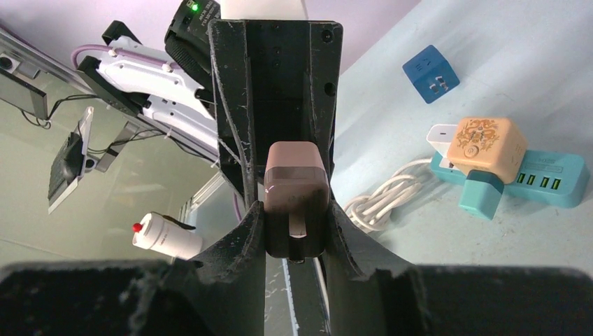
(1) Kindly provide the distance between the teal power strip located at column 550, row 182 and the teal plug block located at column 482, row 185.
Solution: Around 0.067 m, point to point.
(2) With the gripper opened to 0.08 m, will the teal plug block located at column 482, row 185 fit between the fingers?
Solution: yep
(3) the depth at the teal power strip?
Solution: That's 0.309 m.
